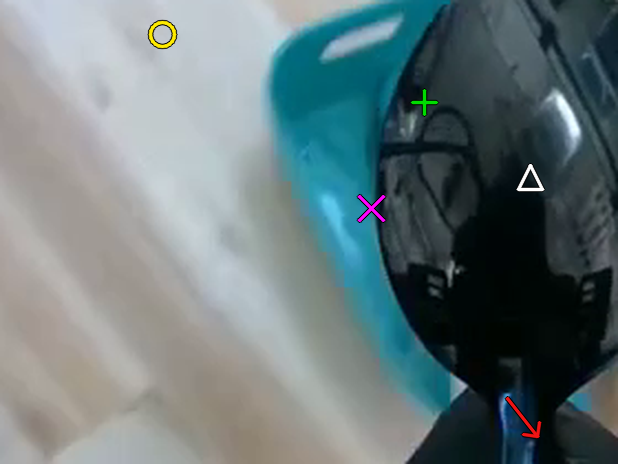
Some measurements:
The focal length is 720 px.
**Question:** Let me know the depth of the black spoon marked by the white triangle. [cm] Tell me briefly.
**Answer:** Looks like 8.3 centimeters.

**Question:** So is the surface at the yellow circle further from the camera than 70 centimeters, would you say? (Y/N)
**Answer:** N.

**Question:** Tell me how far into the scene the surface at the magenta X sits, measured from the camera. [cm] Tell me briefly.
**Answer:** It's roughly 31.0 centimeters from the lens.

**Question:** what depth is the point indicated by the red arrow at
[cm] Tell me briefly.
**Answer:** It's about 8.5 centimeters away.

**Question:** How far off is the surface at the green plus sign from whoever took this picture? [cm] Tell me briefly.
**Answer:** 8.8 centimeters, roughly.

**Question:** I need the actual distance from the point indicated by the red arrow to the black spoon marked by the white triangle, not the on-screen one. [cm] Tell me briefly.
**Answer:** It's about 3.2 centimeters.

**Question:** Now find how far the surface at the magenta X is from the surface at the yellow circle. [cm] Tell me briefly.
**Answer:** Somewhere around 11.1 centimeters.

